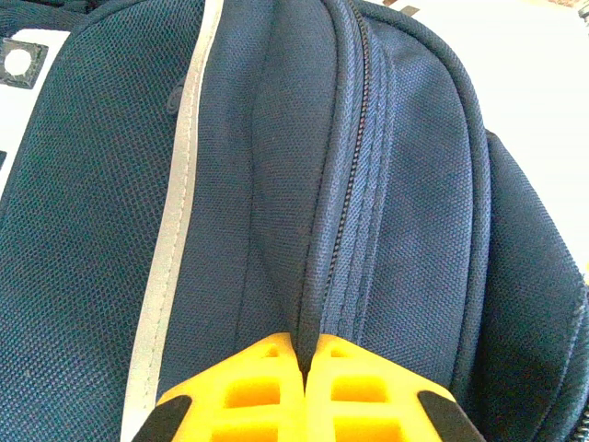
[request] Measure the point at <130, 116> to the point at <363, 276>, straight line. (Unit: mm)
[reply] 100 mm.
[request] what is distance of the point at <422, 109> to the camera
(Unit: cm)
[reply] 12 cm.
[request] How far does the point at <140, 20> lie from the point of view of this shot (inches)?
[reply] 5 in.
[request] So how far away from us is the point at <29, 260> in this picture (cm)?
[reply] 12 cm.
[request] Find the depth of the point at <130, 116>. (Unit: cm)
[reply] 13 cm.
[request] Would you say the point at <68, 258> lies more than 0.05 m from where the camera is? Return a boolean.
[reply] True
